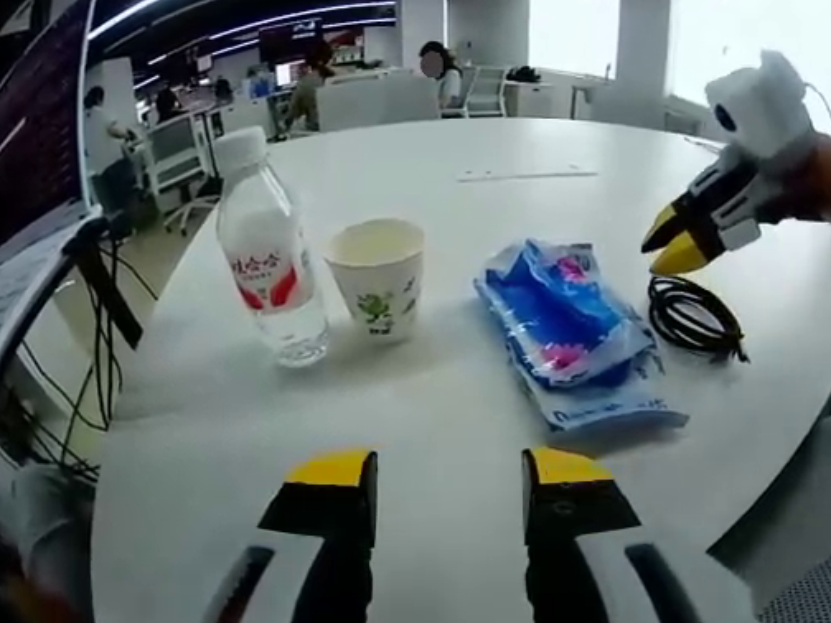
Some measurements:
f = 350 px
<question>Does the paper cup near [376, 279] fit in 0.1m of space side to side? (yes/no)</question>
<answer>Yes.</answer>
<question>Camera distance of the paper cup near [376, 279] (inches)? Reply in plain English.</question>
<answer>From the viewpoint of this photo, the paper cup near [376, 279] is 8.9in away.</answer>
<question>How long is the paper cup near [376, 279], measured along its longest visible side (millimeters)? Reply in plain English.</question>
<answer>The longest measurement of the paper cup near [376, 279] is around 93mm.</answer>
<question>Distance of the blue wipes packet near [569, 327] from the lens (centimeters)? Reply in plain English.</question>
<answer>The blue wipes packet near [569, 327] lies at roughly 25.0cm from the camera.</answer>
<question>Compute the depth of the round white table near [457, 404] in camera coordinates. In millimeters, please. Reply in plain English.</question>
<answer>Looking through the camera, the round white table near [457, 404] is about 231mm away.</answer>
